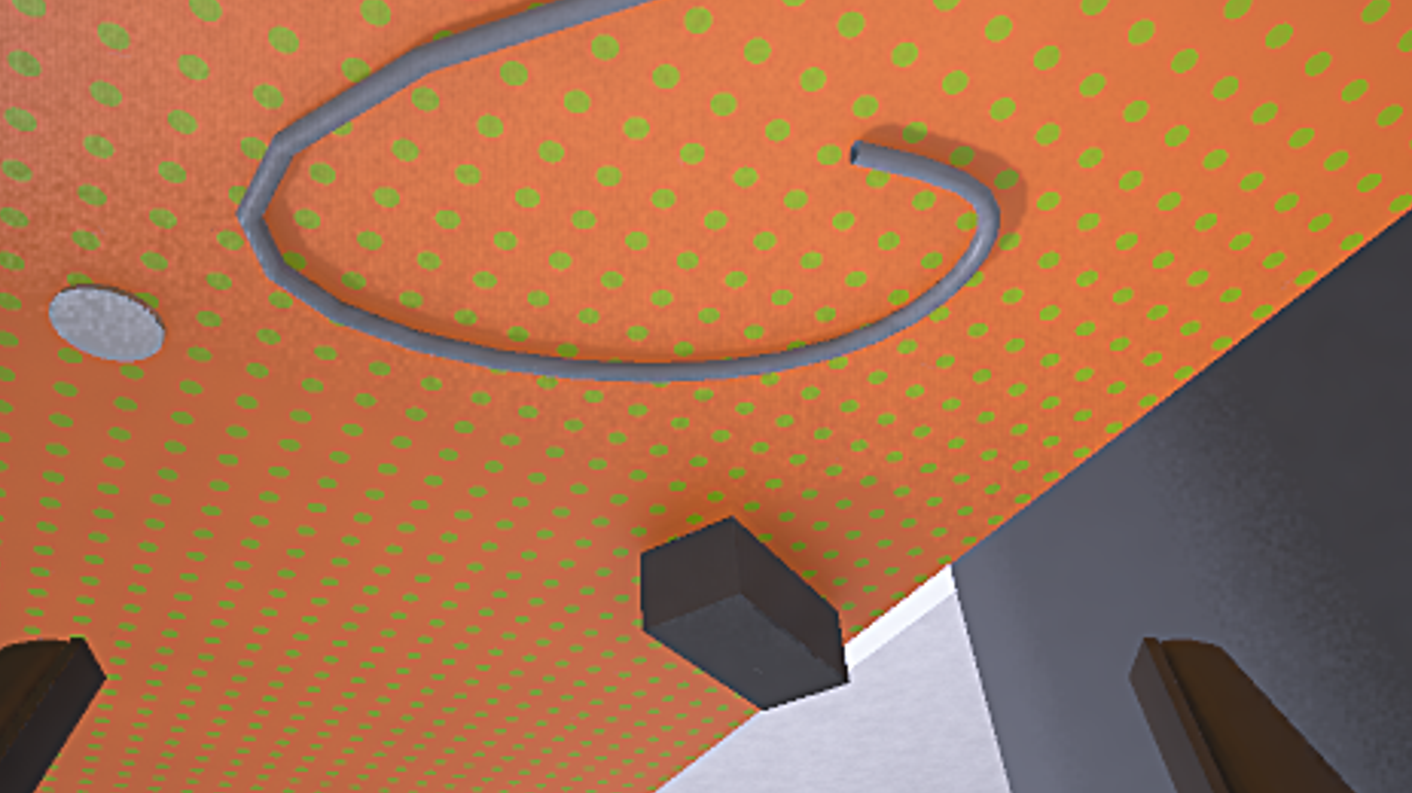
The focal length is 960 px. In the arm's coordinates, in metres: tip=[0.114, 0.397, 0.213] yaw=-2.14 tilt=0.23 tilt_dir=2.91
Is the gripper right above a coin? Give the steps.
Coin: pixel (108, 321)
Spot straight below the gripper: (617, 64)
Offset right in the picture: about -0.114 m
Offset up in the picture: about -0.056 m
Picture right, in the arm's axes = (cos(yaw), sin(yaw)) = (cos(-2.14), sin(-2.14)) = (-0.539, -0.842)
Picture up, in the arm's axes = (-sin(yaw), cos(yaw)) = (0.842, -0.539)
Move = offset right * picture right + offset up * picture up = -0.114 * (-0.539, -0.842) + (-0.056) * (0.842, -0.539) = (0.014, 0.126) m
Goal = tip + move = (0.114, 0.397) + (0.014, 0.126) = (0.128, 0.523) m
Distance to move = sqrt(0.014^2 + 0.126^2) = 0.127 m
Lined up (within 0.02 m)? 0.127 >= 0.02, so no
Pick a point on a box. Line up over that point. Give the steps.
Box: pixel (742, 614)
Spot straight below the gripper: (617, 64)
Offset right in the picture: about 0.024 m
Offset up in the picture: about -0.156 m
Picture right, in the arm's axes = (cos(yaw), sin(yaw)) = (cos(-2.14), sin(-2.14)) = (-0.539, -0.842)
Picture up, in the arm's axes = (-sin(yaw), cos(yaw)) = (0.842, -0.539)
Move = offset right * picture right + offset up * picture up = 0.024 * (-0.539, -0.842) + (-0.156) * (0.842, -0.539) = (-0.144, 0.064) m
Goal = tip + move = (0.114, 0.397) + (-0.144, 0.064) = (-0.030, 0.461) m
Distance to move = sqrt((-0.144)^2 + 0.064^2) = 0.158 m
Lined up before moving (within 0.02 m)? 0.158 >= 0.02, so no
